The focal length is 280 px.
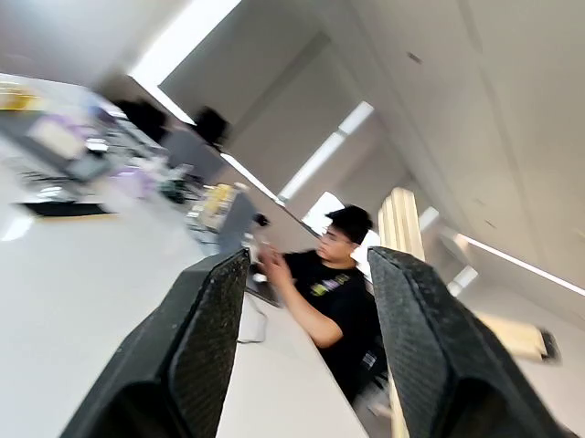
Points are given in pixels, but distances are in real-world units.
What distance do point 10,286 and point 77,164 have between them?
479 mm

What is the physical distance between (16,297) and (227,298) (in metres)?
0.398

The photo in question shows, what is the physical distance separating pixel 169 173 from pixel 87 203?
55.0cm

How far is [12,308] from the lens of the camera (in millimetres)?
306

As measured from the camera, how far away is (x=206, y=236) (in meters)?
1.003

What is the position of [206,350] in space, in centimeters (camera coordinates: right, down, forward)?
(-2.3, 2.7, 6.6)

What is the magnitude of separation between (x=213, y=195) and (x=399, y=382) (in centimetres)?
109.6

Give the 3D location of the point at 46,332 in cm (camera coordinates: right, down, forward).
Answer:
(-29.2, 10.9, 31.5)

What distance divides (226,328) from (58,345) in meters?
0.360

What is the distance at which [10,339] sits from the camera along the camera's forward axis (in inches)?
10.97

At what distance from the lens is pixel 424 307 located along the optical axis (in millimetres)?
62

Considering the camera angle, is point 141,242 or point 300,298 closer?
point 141,242

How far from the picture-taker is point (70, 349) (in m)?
0.320

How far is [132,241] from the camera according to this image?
62.8cm

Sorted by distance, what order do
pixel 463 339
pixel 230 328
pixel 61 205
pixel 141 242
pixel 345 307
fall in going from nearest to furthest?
1. pixel 463 339
2. pixel 230 328
3. pixel 61 205
4. pixel 141 242
5. pixel 345 307

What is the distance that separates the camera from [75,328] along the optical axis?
0.348 meters

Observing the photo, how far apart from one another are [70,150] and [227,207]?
468 mm

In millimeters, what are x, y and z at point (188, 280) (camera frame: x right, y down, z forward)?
(-29, 11, 71)

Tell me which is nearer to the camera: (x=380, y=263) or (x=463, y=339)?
(x=463, y=339)

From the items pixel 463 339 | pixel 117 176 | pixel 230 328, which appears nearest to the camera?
pixel 463 339

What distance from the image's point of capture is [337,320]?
1006mm

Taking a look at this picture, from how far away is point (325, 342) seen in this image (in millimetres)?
933

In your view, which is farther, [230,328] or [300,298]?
[300,298]
